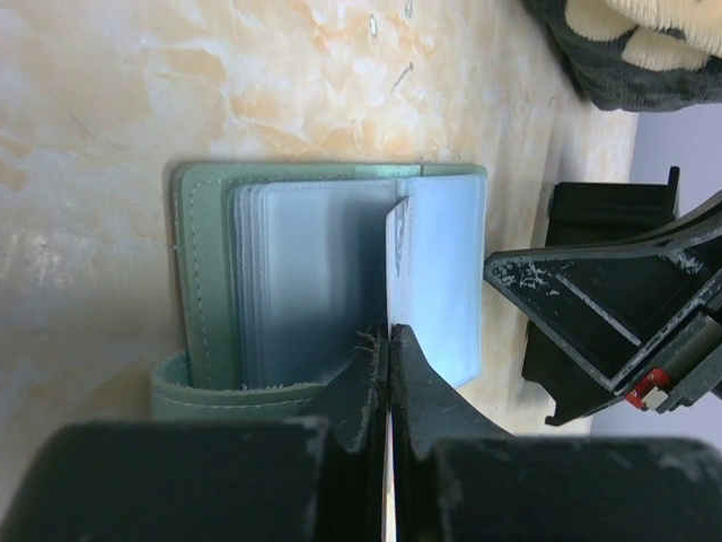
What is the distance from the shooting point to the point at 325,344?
0.143 metres

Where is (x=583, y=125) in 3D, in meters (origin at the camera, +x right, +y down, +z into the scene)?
(0.189, -0.123, 0.400)

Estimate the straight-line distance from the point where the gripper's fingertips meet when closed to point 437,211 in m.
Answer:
0.061

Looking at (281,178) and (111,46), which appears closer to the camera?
(111,46)

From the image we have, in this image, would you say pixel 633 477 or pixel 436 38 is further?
pixel 436 38

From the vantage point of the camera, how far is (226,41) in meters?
0.112

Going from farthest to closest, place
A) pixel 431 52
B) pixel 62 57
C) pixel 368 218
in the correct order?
1. pixel 431 52
2. pixel 368 218
3. pixel 62 57

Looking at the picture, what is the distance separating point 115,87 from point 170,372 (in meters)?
0.059

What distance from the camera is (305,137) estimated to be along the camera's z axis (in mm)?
137

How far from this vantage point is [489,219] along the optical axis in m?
0.254

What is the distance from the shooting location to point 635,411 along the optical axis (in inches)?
26.96

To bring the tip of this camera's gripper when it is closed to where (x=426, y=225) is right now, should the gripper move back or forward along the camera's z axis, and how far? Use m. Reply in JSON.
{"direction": "forward", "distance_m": 0.035}

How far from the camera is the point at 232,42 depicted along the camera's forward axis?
11.4cm

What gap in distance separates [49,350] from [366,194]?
0.093m

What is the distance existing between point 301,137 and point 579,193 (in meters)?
0.266

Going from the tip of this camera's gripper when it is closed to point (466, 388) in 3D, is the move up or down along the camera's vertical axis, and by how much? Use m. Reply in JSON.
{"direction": "down", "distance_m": 0.044}

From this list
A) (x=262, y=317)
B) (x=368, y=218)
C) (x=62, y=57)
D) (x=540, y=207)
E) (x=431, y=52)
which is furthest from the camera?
(x=540, y=207)

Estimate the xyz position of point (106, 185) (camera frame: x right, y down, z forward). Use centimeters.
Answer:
(-4.8, -1.6, 9.5)

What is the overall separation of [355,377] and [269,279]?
0.130ft

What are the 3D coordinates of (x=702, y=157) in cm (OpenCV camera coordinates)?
(49.5, -16.5, 67.1)

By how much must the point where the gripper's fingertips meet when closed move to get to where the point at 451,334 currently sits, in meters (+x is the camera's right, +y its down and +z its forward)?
(0.031, 0.008, 0.061)

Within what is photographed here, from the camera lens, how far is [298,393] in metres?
0.108

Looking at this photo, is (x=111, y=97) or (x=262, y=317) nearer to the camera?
(x=111, y=97)

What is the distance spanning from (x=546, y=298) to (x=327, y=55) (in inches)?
5.90

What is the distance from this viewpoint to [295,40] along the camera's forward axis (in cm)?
12.9

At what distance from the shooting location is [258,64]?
0.121 metres
